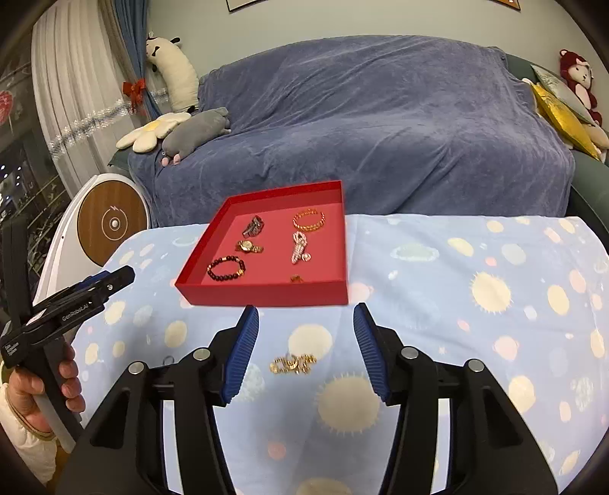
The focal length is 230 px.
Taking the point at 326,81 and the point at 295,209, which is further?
the point at 326,81

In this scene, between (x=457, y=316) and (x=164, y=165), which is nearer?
(x=457, y=316)

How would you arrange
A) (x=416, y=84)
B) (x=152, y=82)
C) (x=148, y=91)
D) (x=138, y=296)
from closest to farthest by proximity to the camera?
(x=138, y=296) < (x=416, y=84) < (x=148, y=91) < (x=152, y=82)

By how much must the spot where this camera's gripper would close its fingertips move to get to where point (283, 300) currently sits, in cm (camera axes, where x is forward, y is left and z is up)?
(15.2, 2.7, -2.9)

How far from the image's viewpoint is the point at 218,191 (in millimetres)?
963

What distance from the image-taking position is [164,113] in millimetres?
1412

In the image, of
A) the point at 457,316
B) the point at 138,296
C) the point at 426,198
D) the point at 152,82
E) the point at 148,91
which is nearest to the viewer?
the point at 457,316

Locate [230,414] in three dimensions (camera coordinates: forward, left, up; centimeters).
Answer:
(19.6, 8.0, -18.0)

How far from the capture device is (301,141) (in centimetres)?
81.7

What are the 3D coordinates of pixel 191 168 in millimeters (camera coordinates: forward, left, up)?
(959, 527, 363)

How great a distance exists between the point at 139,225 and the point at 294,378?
1.240 m

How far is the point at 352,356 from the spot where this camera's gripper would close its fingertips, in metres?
0.137

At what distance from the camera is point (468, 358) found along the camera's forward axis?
184mm

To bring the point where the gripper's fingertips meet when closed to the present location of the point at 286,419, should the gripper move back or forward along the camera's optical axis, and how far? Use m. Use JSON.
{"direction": "forward", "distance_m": 0.058}

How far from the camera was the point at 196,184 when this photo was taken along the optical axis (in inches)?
38.33

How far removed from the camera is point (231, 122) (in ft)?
4.108

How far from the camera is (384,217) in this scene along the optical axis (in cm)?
38.3

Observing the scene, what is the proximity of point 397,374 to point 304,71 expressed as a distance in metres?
1.339

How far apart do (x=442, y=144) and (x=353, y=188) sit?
1.222 feet

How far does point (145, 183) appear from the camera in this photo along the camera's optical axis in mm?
1043

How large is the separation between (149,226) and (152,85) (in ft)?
4.197

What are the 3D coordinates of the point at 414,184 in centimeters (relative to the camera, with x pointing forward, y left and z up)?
(72.4, -37.8, 21.5)

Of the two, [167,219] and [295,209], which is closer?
[295,209]

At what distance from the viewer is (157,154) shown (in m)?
1.042

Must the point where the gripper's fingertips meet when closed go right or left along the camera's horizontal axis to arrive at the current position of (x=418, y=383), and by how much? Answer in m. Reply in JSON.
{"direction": "right", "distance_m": 0.035}

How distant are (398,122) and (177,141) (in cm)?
105.4

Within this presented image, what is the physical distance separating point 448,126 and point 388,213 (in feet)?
1.471
